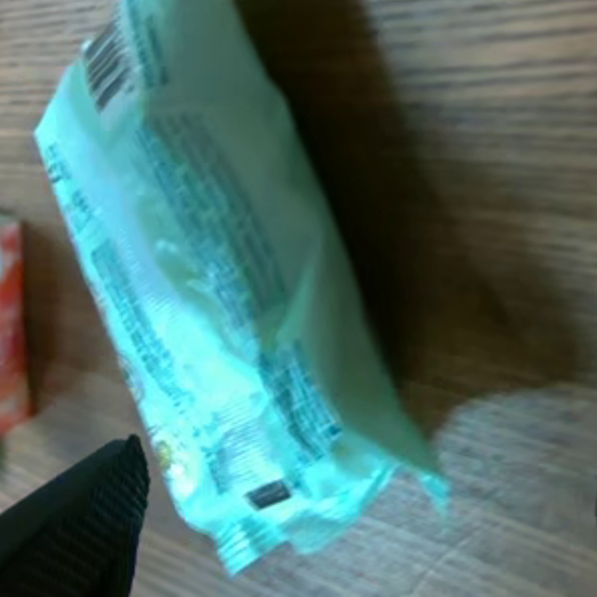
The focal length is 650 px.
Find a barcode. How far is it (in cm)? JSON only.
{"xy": [107, 63], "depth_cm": 12.1}
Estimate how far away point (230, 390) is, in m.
0.118
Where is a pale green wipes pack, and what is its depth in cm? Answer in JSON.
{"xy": [214, 264], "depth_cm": 11.2}
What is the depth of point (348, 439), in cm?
11.2
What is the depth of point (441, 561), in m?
0.145
